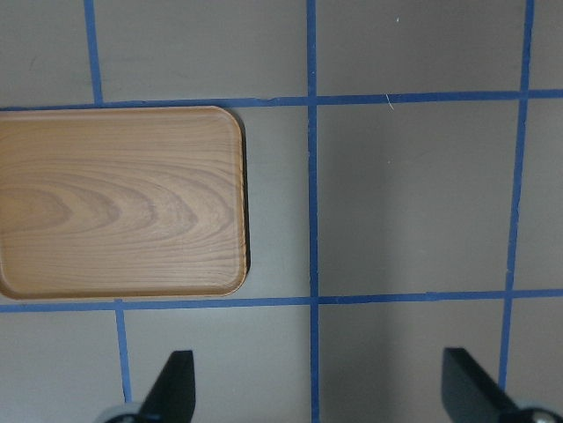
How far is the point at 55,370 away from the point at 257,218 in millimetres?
326

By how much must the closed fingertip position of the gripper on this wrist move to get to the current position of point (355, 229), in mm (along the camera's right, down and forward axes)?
(74, -38, 328)

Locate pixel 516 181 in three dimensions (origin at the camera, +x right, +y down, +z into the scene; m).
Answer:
(0.274, -0.038, 0.479)

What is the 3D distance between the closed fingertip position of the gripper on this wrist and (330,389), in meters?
0.404

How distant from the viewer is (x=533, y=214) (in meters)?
0.486

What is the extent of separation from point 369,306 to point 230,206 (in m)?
0.211

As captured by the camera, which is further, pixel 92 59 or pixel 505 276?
pixel 505 276

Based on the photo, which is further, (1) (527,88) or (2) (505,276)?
(2) (505,276)

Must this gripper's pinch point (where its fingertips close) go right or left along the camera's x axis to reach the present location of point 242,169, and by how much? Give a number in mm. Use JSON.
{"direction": "left", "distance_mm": 60}

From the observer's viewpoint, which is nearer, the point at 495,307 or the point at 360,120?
the point at 360,120

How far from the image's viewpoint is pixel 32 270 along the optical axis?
1.621 feet

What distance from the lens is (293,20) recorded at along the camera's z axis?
44.8cm

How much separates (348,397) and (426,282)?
17.9 cm

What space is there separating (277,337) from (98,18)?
422 millimetres

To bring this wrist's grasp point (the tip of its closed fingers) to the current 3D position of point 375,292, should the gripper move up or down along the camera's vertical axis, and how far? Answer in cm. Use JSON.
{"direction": "down", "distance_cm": 4.0}

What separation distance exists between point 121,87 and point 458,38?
0.380m

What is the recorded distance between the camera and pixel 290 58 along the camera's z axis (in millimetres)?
455

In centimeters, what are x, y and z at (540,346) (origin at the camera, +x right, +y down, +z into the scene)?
(32.5, 16.9, 51.5)

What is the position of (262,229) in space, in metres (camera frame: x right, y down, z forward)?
(-0.026, 0.020, 0.488)

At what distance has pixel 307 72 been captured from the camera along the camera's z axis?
1.502 feet

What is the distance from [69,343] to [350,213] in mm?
385

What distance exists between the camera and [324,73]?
458 mm

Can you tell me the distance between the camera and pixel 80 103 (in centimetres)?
46.2

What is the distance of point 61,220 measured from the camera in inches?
19.03

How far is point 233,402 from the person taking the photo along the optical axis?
52.8 cm
